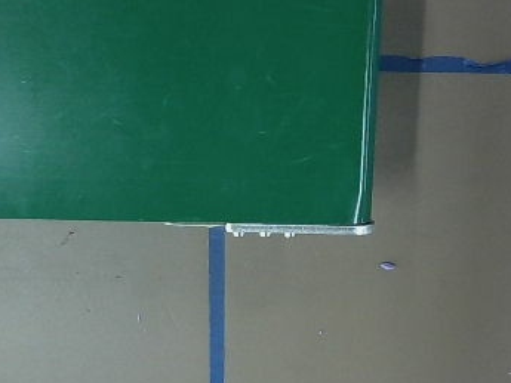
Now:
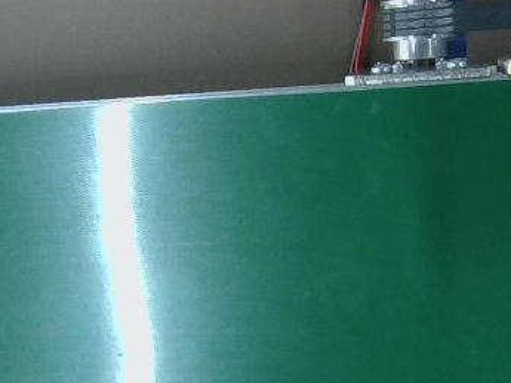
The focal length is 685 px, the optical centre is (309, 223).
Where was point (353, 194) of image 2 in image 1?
[123, 2]
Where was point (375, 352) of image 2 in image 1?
[136, 120]
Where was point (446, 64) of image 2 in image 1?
out of view
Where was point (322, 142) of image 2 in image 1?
out of view
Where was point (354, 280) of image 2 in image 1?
[123, 66]
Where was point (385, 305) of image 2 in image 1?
[144, 85]
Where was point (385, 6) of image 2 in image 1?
out of view
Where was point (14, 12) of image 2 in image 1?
out of view
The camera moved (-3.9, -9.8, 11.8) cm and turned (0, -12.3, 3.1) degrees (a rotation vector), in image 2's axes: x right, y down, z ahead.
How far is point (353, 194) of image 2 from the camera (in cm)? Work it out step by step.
Match in image 1: (123, 2)
Lens distortion: small
Corrected for the turn = (123, 2) rotated by (0, 12.3, -3.1) degrees = (263, 16)
Disparity in y = 16 - 194 = -178 px
Pixels from centre = 16 - 223 = -207 px
Depth = (focal length * move down - pixels from centre * move ahead) / disparity = (685 * (-9.8) - (-207) * 11.8) / (-178) = (-6713 - (-2442.6)) / (-178) = -4270.4 / (-178) = 24.0 cm
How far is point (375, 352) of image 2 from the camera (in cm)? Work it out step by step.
Match in image 1: (136, 120)
Lens distortion: small
Corrected for the turn = (136, 120) rotated by (0, 12.3, -3.1) degrees = (281, 128)
Disparity in y = 128 - 352 = -224 px
Pixels from centre = 128 - 223 = -95 px
Depth = (focal length * move down - pixels from centre * move ahead) / disparity = (685 * (-9.8) - (-95) * 11.8) / (-224) = (-6713 - (-1121)) / (-224) = -5592 / (-224) = 25.0 cm
